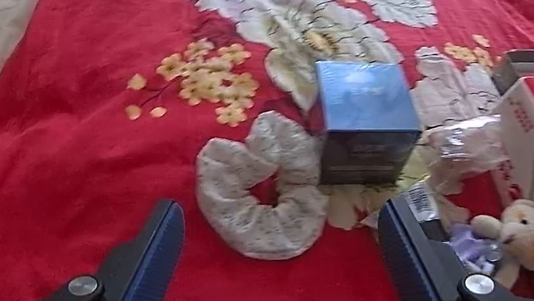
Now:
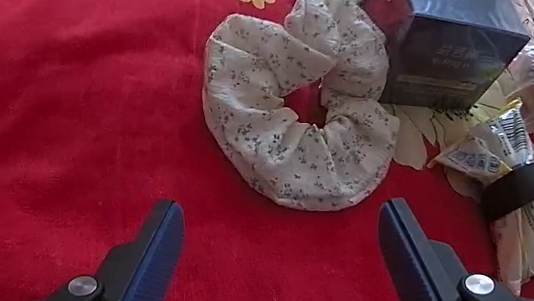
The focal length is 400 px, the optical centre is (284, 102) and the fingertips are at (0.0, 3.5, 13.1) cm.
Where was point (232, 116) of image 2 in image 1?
[215, 204]
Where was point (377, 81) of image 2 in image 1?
[312, 174]
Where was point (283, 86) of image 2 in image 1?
[247, 183]
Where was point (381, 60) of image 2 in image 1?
[312, 159]
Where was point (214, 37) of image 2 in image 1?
[201, 155]
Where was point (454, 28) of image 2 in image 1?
[362, 134]
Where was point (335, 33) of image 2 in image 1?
[276, 148]
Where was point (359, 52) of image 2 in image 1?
[296, 156]
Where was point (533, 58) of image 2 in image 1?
[444, 137]
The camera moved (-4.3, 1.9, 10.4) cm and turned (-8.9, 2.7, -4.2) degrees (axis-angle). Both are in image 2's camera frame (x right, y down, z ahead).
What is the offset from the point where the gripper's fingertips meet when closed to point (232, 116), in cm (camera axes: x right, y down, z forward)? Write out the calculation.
Same point in image 1: (215, 204)
Lens distortion: too large to triangulate
Depth ≈ 16.9 cm
Right of the camera = (x - centre x) · depth / focal length = (232 - 284) · 16.9 / 400 = -2.2 cm
Down from the camera = (y - centre y) · depth / focal length = (116 - 102) · 16.9 / 400 = 0.6 cm
Offset = (right, down, depth) - fingertips = (-2.2, 0.6, 16.9) - (0.0, 3.5, 13.1) = (-2.2, -2.9, 3.8) cm
Between the fingers? no
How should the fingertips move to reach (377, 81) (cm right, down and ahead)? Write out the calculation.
Same point in image 1: (312, 174)
Lens distortion: small
Without the rotation = (312, 174) rotated by (8.9, -2.7, 4.2) degrees = (290, 112)
Disparity in x = 290 - 377 = -87 px
Pixels from centre = 290 - 284 = 6 px
Depth = (focal length · move right - pixels from centre · move ahead) / disparity = (400 · (-4.3) - 6 · 10.4) / (-87) = (-1720 - 62.4) / (-87) = -1782.4 / (-87) = 20.5 cm
Right of the camera = (x - centre x) · depth / focal length = (377 - 284) · 20.5 / 400 = 4.8 cm
Down from the camera = (y - centre y) · depth / focal length = (81 - 102) · 20.5 / 400 = -1.1 cm
Offset = (right, down, depth) - fingertips = (4.8, -1.1, 20.5) - (0.0, 3.5, 13.1) = (4.8, -4.6, 7.4) cm
Between the fingers? no
